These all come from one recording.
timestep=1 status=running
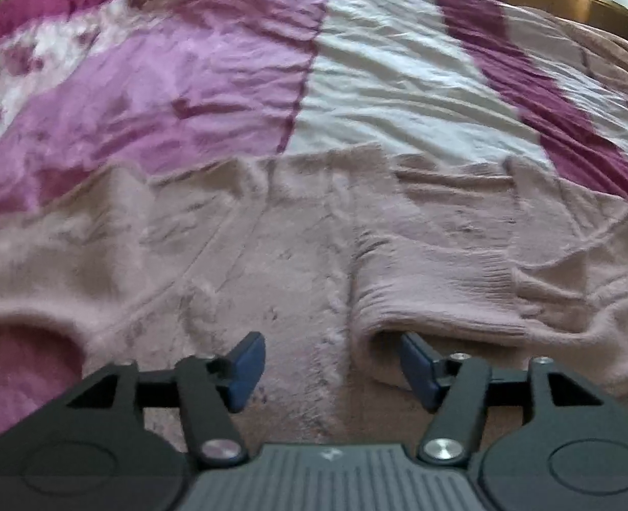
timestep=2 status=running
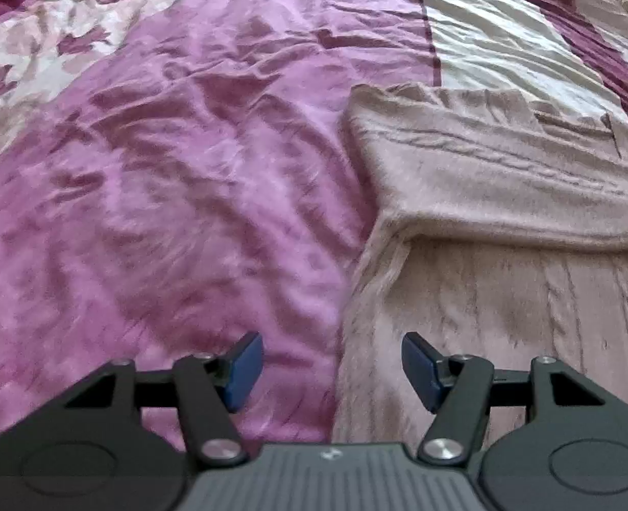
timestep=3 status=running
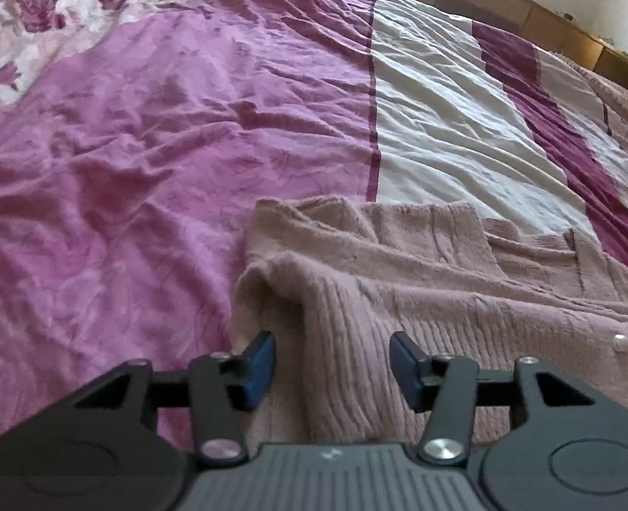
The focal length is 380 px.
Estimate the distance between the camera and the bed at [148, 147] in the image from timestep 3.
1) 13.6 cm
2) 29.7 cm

2) 29.7 cm

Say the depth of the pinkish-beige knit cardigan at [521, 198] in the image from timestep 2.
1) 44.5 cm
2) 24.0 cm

2) 24.0 cm

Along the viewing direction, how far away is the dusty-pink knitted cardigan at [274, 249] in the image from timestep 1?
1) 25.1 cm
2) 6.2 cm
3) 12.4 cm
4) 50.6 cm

1) 25.1 cm

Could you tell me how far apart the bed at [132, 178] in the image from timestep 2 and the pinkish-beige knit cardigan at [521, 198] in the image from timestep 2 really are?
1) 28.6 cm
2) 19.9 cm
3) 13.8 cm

1) 28.6 cm

